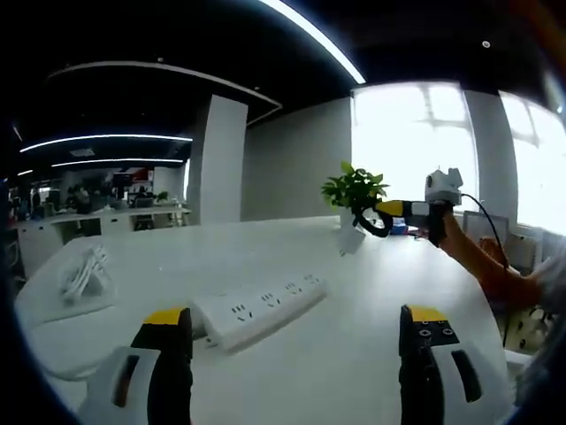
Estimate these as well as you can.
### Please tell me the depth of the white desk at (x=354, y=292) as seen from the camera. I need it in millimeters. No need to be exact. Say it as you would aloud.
Three hundred millimetres

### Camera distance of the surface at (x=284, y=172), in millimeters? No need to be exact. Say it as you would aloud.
Three thousand one hundred sixty-three millimetres

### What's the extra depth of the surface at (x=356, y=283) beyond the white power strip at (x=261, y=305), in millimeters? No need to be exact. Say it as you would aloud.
One hundred twenty-three millimetres

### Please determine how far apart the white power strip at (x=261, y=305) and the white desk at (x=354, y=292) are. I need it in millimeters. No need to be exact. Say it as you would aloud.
One hundred seventy-four millimetres

